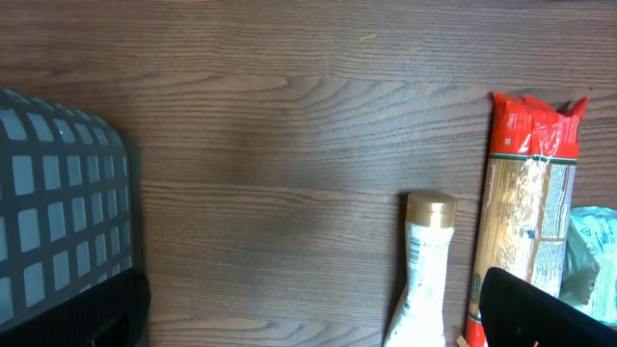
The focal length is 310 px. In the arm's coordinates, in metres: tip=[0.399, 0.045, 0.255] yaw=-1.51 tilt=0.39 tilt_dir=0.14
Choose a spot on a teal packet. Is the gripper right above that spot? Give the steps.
Teal packet: at (590, 271)
Spot straight below the gripper: (316, 189)
Gap right in the image ≈ 0.287 m
Gap up in the image ≈ -0.079 m
Image right, in the arm's axes = (cos(yaw), sin(yaw)) = (cos(-1.51), sin(-1.51)) = (0.061, -0.998)
Image up, in the arm's axes = (-sin(yaw), cos(yaw)) = (0.998, 0.061)
Move = gap right × image right + gap up × image up = 0.287 × (0.061, -0.998) + (-0.079) × (0.998, 0.061) = (-0.061, -0.291) m
Target = tip + move = (0.399, 0.045) + (-0.061, -0.291) = (0.338, -0.246) m
Distance to move = √((-0.061)² + (-0.291)²) = 0.297 m
Lined up (within 0.02 m)? 0.297 ≥ 0.02, so no
